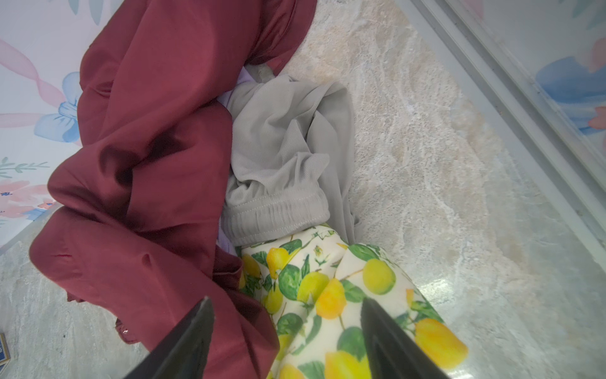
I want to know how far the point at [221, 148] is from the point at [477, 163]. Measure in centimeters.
24.3
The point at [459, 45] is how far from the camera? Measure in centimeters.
23.7
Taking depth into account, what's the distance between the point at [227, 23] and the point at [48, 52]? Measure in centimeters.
22.3
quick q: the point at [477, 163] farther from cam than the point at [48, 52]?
No
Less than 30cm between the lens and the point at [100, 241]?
Yes
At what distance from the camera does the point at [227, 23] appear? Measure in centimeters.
21.0
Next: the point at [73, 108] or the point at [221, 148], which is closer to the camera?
point at [221, 148]
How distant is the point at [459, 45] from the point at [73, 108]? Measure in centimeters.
51.6
